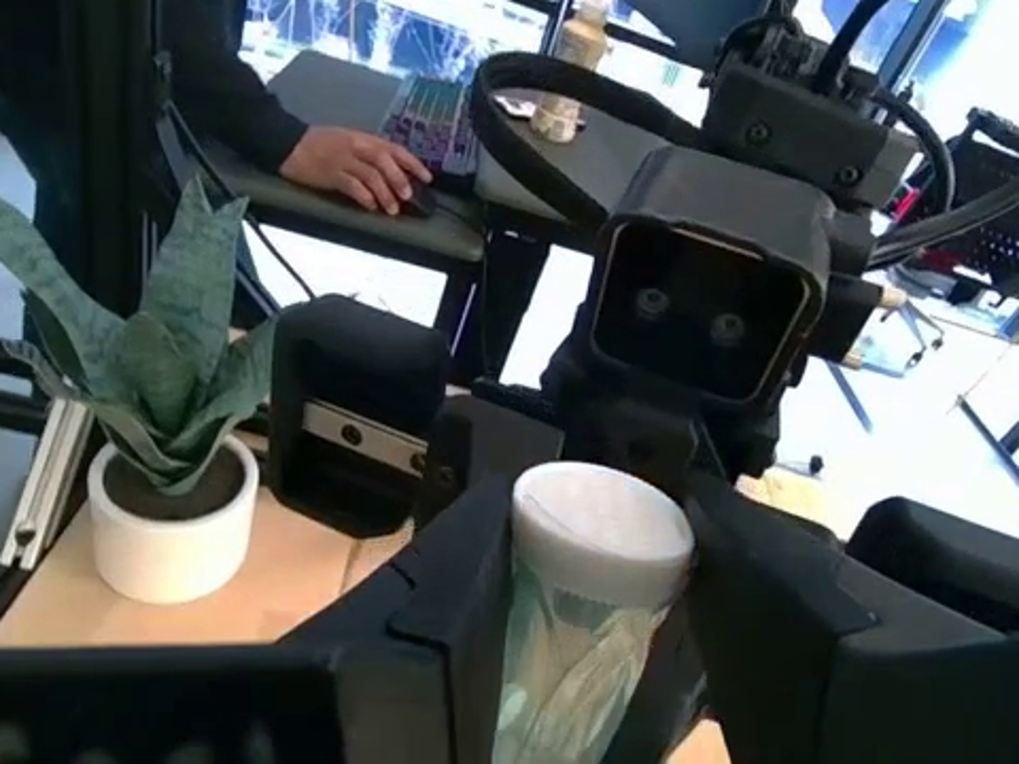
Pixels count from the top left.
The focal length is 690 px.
Query: If a torch held at the camera lights two identical objects, which ends up lit more weakly, the white cap at (599, 527) or the bottle at (580, 30)?
Result: the bottle
Query: For which would a laser rangefinder at the camera measure a longer light flight time: the bottle at (580, 30) or the white cap at (599, 527)?
Result: the bottle
